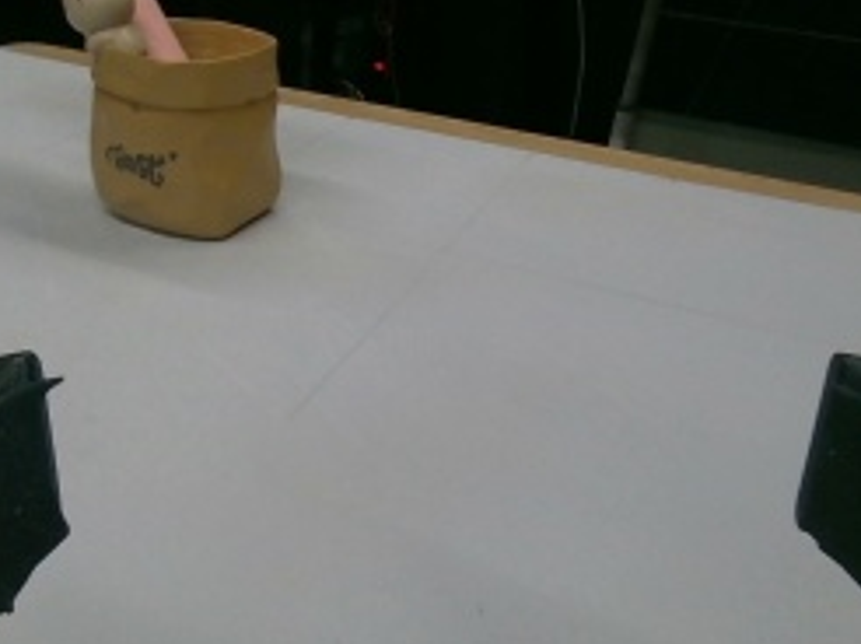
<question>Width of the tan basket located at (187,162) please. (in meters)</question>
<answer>0.077 m</answer>
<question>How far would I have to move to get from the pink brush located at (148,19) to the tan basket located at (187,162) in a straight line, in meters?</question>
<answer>0.064 m</answer>
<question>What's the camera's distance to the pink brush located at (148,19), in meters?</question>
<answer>0.315 m</answer>
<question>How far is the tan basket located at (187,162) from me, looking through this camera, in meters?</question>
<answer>0.310 m</answer>
